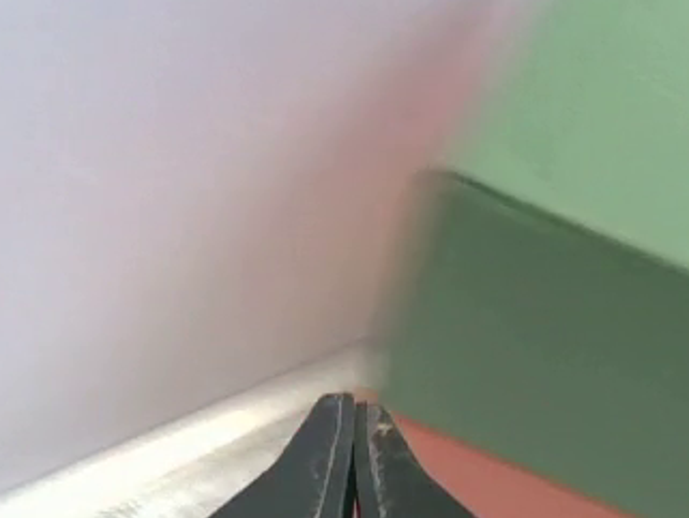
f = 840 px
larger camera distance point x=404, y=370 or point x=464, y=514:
Point x=404, y=370.
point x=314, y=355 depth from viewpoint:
39.9 cm.
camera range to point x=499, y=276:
16.1 cm.
